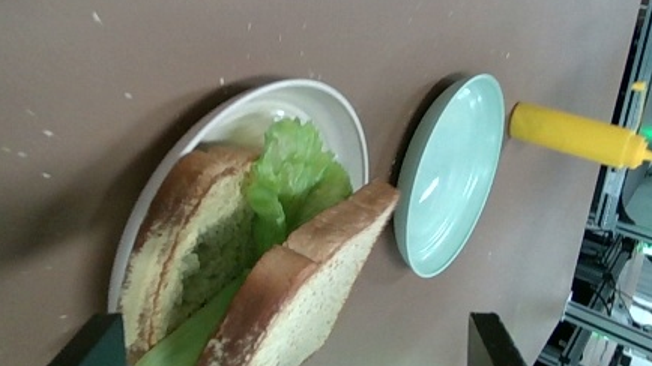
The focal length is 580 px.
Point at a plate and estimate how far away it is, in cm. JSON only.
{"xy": [448, 167], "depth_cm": 56.2}
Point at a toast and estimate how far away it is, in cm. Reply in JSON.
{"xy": [281, 315], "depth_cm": 22.0}
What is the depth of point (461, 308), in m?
0.742
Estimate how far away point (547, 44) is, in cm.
75.4
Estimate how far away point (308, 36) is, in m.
0.345
